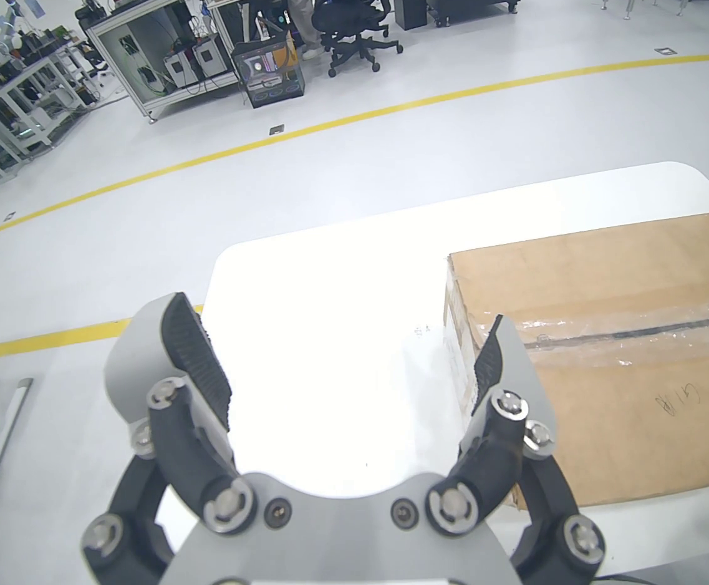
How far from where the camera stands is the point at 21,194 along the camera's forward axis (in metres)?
2.688

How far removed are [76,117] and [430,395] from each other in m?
5.555

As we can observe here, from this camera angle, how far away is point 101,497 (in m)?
0.974

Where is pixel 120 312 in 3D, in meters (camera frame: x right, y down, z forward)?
(-1.239, 0.105, 1.488)

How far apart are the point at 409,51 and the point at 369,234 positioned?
113.37 inches

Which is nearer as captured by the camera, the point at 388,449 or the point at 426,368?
the point at 388,449

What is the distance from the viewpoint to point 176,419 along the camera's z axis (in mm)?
70

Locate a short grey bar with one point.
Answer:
(7, 427)

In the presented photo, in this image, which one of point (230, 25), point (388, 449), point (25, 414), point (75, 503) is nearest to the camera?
point (388, 449)

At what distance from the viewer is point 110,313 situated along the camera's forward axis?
58.98 inches

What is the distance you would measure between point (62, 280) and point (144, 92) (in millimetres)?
2145

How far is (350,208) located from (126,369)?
62.51 inches

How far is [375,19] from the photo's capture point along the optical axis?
7.899 ft

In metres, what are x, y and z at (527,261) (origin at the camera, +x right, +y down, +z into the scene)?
(0.178, -0.032, 0.309)

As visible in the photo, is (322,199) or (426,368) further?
(322,199)

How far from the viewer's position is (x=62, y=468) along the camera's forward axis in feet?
3.469

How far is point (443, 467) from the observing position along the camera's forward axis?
35.9cm

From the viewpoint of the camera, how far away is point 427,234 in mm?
574

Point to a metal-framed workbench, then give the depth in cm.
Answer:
(162, 52), 266.5 cm
